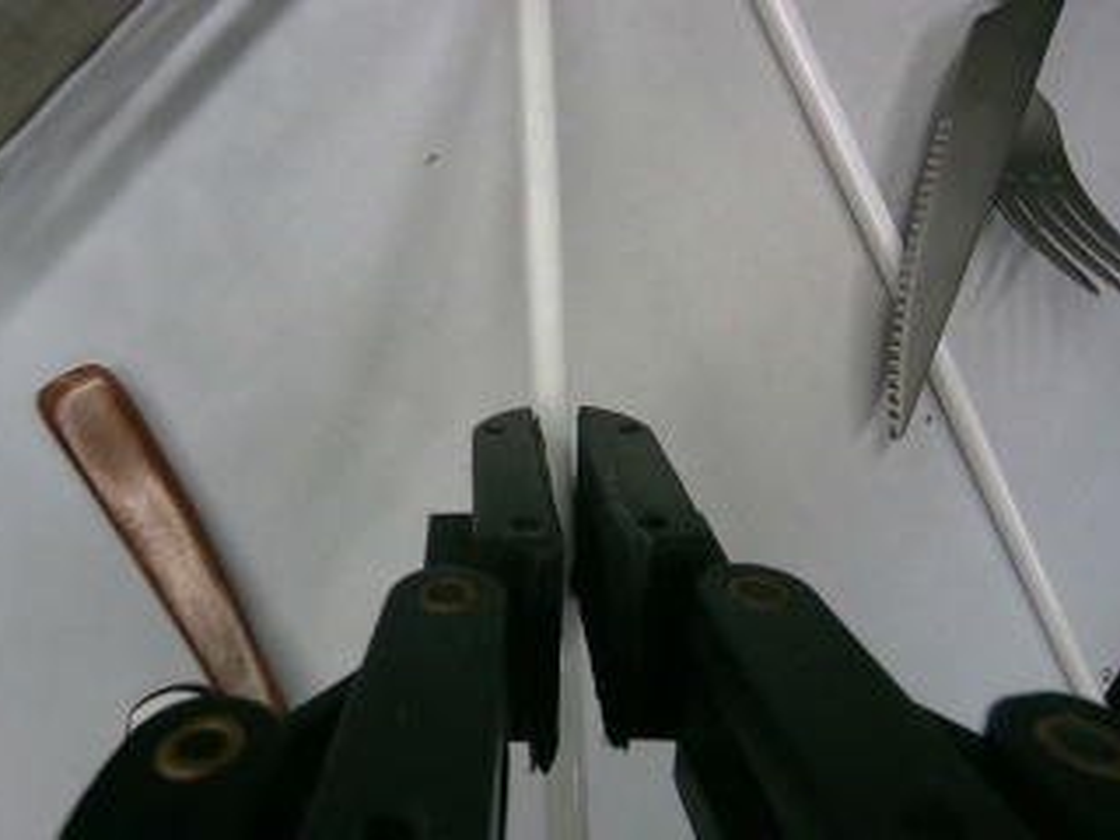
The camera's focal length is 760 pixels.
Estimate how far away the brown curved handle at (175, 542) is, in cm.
13.5
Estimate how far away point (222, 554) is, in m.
0.154
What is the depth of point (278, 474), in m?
0.157
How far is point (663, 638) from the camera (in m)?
0.070
